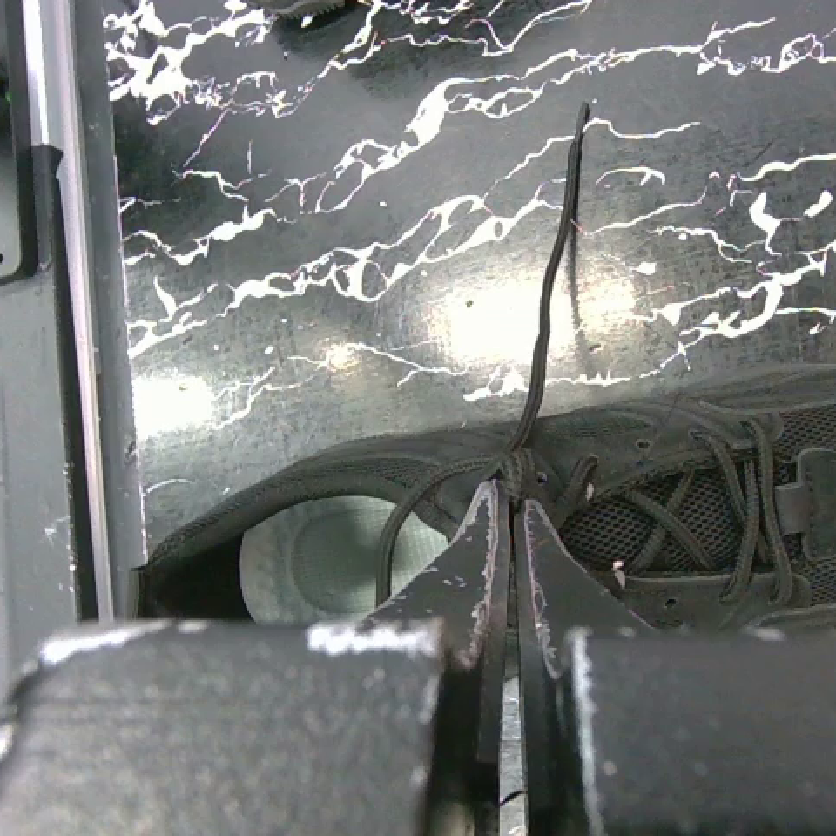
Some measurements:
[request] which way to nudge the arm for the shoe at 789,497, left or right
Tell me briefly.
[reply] Pretty sure it's right.
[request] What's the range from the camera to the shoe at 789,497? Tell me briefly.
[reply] 17.8 cm.
